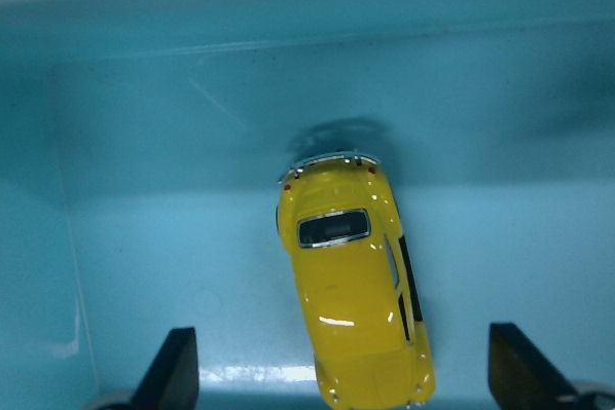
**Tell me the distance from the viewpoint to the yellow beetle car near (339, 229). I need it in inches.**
6.5

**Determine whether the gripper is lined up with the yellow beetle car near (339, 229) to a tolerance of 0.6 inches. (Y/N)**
N

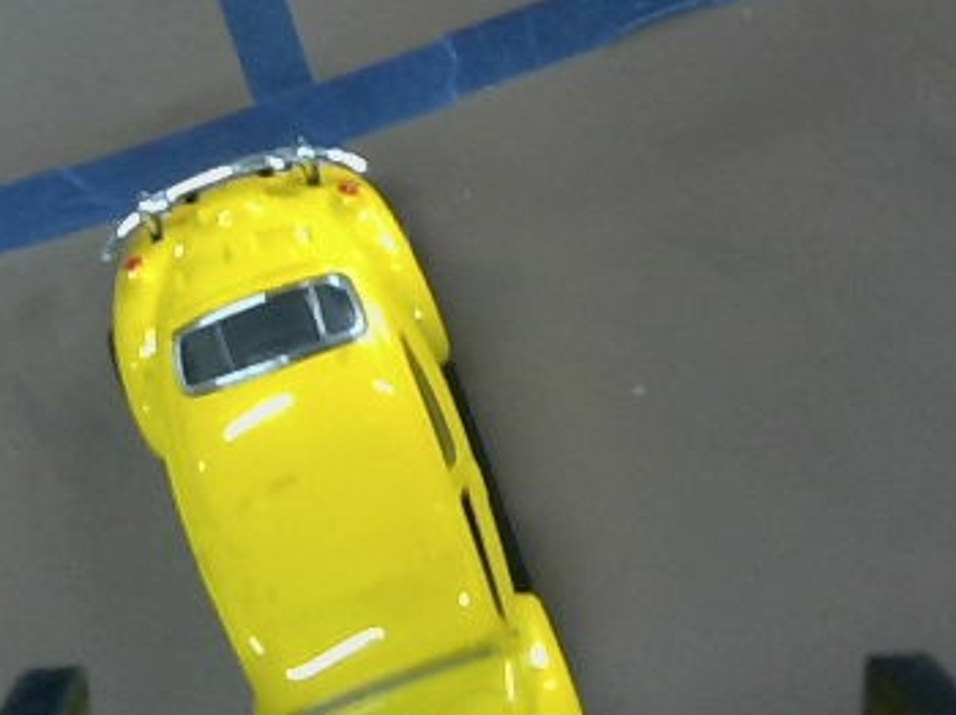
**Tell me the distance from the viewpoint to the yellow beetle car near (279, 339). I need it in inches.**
6.7

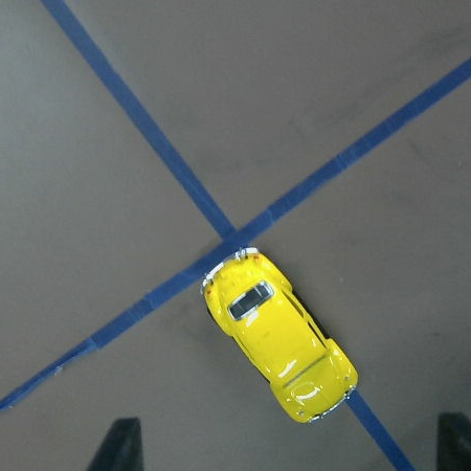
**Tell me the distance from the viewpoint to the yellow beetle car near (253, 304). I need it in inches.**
10.3

